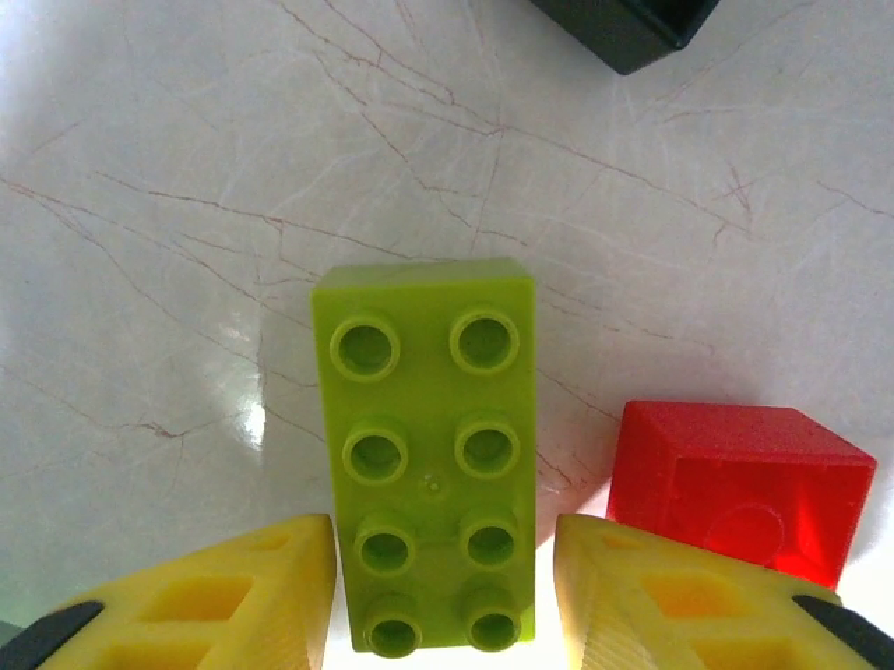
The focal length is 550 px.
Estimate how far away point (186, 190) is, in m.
0.089
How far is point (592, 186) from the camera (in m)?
0.091
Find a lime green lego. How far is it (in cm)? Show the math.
Location: (426, 348)
Opposite edges: (331, 464), (533, 453)
Apparent span = √((533 - 331)² + (464 - 453)²) = 202 px
Actual span ≈ 3.0 cm
Distance = focal length × actual span / apparent span = 550 × 3.0 / 202 = 8.2 cm
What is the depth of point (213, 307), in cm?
9.5
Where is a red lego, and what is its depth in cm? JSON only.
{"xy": [756, 485], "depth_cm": 8.4}
